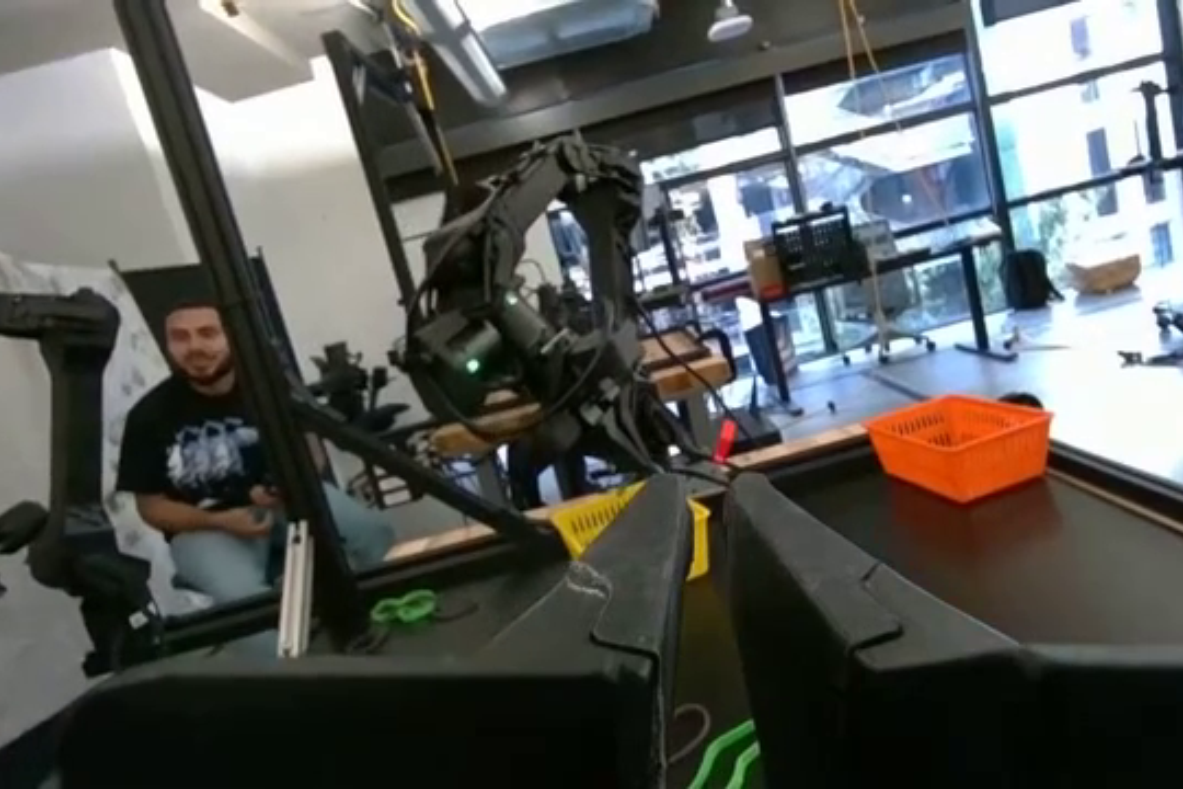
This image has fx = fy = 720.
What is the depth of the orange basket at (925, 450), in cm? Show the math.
Real size ≈ 16.2 cm
Edges: (875, 449), (1048, 449)
Apparent size = 1048 − 875 = 173 px
Depth = focal length × real size ÷ apparent size = 720 × 16.2 ÷ 173 = 67.4 cm
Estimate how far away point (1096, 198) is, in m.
3.743
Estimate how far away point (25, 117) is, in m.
2.963
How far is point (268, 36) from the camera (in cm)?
320.9
